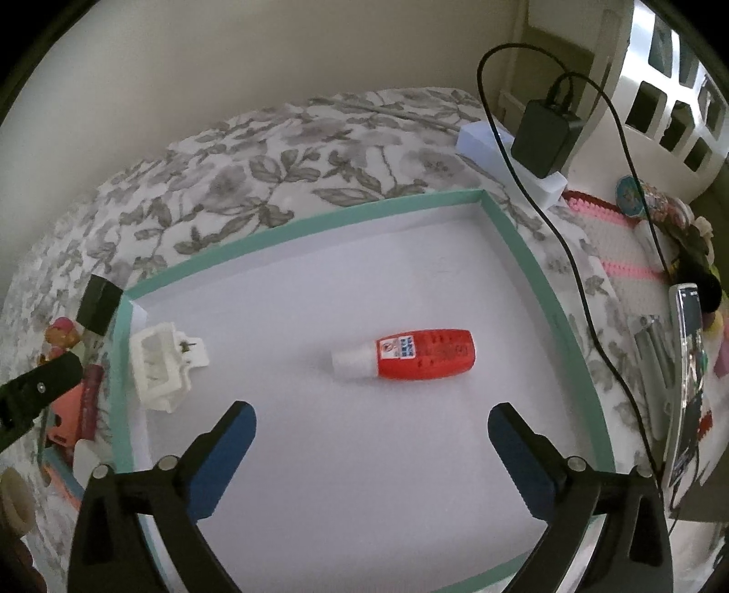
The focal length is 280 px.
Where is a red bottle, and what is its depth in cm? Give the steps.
Pixel: (423, 353)
Opposite edges: (332, 360), (475, 351)
Size in the image = √((475 − 332)² + (360 − 351)²) = 143 px
Physical size ≈ 7.3 cm
Depth = focal length × physical size ÷ size in the image = 280 × 7.3 ÷ 143 = 14.3 cm
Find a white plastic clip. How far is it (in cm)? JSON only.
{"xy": [163, 355], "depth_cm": 13.5}
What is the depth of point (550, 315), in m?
0.145
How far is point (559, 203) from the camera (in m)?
0.210
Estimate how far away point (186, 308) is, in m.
0.172
